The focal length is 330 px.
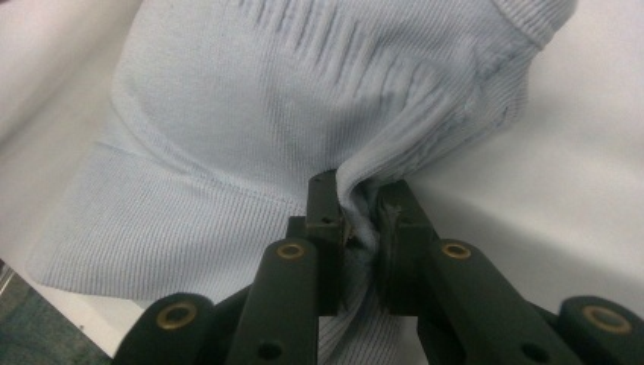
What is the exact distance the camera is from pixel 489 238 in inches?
4.88

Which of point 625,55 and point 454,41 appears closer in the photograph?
point 454,41

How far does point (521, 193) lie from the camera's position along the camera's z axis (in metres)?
0.12

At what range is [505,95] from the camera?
0.09m

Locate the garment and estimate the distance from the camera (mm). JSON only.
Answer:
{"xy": [251, 114], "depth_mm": 110}

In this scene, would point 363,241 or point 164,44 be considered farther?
point 164,44

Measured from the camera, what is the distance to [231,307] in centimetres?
6.5

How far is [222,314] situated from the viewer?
0.206ft

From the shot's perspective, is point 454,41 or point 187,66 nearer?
point 454,41

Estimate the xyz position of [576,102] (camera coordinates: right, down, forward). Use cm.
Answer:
(9.2, -2.9, 11.9)

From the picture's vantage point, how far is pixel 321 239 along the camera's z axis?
7.8 centimetres

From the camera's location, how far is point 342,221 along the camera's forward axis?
8.6 centimetres

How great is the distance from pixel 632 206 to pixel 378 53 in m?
0.10

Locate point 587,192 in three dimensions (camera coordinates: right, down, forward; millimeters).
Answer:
(94, 4, 115)

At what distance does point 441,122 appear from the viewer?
0.09 metres

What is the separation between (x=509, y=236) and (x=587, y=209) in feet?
0.09

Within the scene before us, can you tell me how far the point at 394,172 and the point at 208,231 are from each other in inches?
2.75

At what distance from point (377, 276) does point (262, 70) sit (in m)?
0.07
